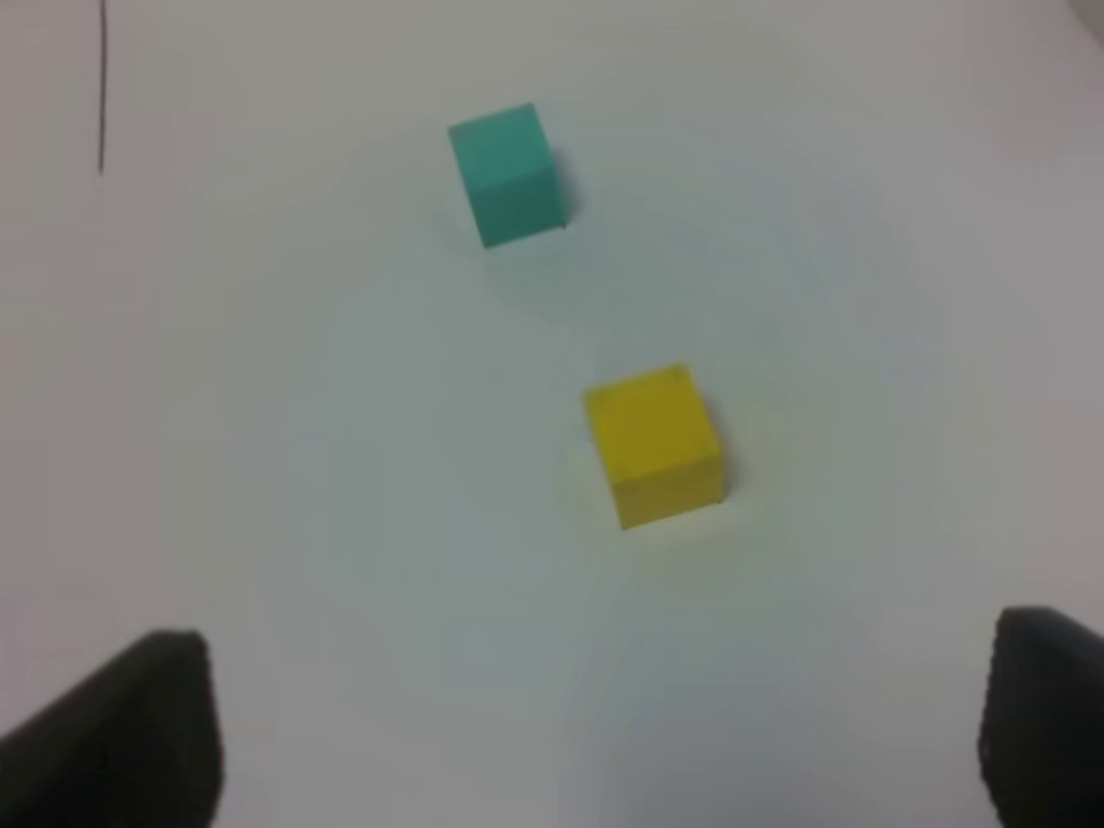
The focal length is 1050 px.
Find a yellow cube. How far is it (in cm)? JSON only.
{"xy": [654, 442], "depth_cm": 36.0}
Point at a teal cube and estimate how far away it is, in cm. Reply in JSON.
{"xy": [504, 173], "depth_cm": 44.3}
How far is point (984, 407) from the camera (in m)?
0.397
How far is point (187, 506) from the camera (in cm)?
41.4
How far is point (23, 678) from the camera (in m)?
0.381
